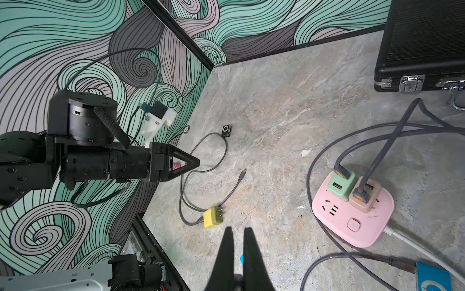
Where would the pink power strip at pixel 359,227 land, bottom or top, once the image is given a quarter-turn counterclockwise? Top
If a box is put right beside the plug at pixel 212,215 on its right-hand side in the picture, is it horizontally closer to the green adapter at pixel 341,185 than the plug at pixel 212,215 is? Yes
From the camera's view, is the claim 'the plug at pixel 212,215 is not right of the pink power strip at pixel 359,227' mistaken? No
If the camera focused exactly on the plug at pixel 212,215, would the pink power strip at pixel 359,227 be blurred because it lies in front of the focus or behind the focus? In front of the focus
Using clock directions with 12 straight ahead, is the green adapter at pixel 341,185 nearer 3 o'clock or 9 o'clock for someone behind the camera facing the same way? 3 o'clock
